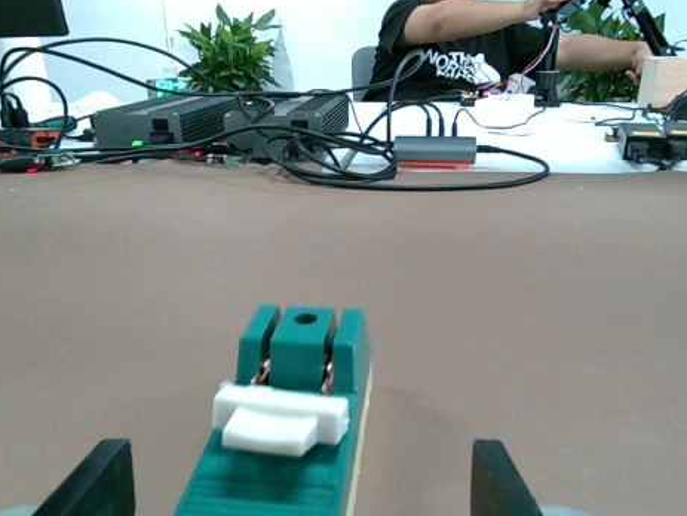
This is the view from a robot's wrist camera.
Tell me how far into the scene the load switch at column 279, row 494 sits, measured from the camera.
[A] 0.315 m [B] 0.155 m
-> [B] 0.155 m
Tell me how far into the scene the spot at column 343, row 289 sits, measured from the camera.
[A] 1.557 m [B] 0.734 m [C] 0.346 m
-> [C] 0.346 m
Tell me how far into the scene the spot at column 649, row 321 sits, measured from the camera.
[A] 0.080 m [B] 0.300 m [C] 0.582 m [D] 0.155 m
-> [B] 0.300 m
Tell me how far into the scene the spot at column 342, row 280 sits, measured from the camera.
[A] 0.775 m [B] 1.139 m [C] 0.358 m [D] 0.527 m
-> [C] 0.358 m
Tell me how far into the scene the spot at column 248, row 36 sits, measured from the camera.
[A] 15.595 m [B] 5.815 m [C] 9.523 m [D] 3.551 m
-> [D] 3.551 m
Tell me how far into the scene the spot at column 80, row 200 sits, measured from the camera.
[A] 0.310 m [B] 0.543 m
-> [B] 0.543 m
